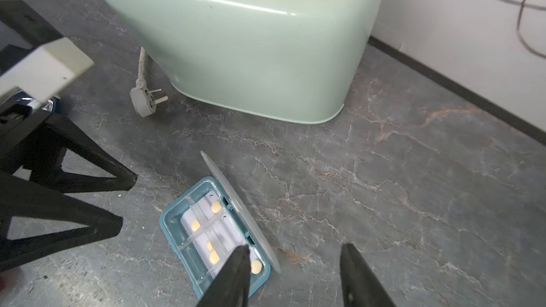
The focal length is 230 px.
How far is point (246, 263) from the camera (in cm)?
8.8
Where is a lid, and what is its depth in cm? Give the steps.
Position in the image: (237, 203)
Edges: (205, 153), (280, 270)
Size in the image = sqrt((280 - 205)^2 + (270 - 153)^2) = 139 px
Physical size ≈ 14.3 cm
Distance = focal length * physical size / size in the image = 230 * 14.3 / 139 = 23.7 cm
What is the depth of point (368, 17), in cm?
16.6
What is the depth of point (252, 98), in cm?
24.6
